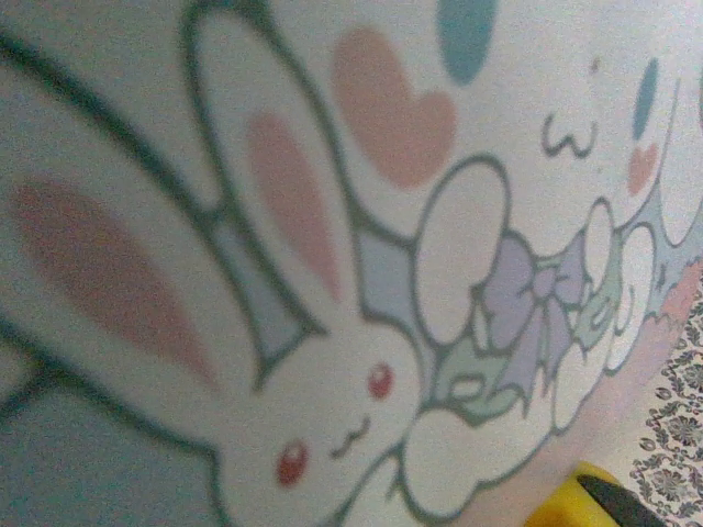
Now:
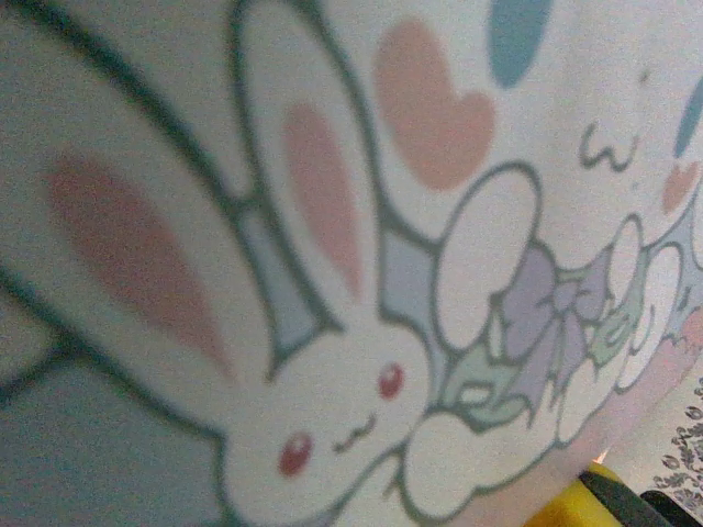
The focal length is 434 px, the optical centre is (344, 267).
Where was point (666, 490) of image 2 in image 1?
[645, 473]
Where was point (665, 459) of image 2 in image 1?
[641, 442]
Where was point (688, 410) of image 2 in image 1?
[657, 391]
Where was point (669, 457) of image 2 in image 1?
[645, 439]
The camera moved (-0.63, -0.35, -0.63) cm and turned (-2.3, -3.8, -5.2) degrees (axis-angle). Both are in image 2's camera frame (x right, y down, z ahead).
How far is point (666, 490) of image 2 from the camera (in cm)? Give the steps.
In image 1: (645, 473)
Lens distortion: small
With the camera's turn undone = (645, 473) rotated by (2.3, 3.8, 5.2) degrees = (663, 490)
Disparity in x = 663 - 666 = -3 px, too small to triangulate
Depth by eye ≈ 45.7 cm
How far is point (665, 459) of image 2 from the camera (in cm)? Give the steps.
In image 1: (641, 442)
Lens distortion: small
With the camera's turn undone = (641, 442) rotated by (2.3, 3.8, 5.2) degrees = (662, 458)
Disparity in x = 662 - 665 = -3 px, too small to triangulate
Depth by eye ≈ 46.6 cm
